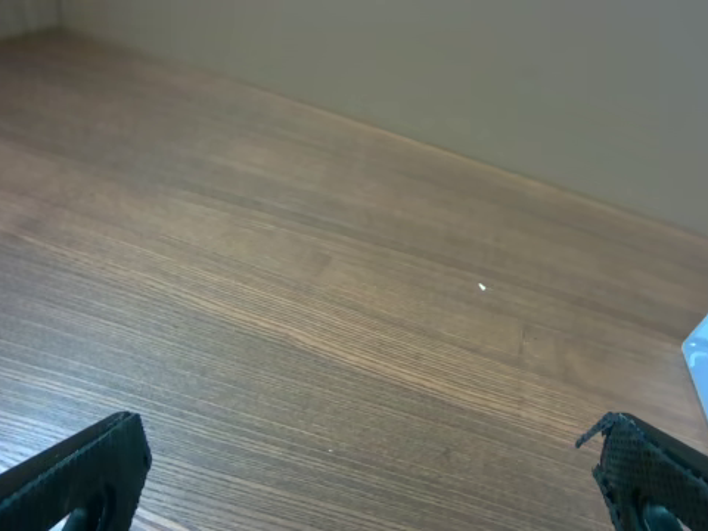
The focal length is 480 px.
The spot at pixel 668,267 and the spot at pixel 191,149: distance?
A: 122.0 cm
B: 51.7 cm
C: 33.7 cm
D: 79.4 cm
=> B
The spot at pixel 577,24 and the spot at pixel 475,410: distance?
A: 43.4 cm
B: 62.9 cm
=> A
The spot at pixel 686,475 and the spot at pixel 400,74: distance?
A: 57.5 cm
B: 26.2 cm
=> A
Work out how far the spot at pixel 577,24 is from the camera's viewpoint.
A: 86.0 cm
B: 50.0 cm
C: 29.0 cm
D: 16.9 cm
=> B
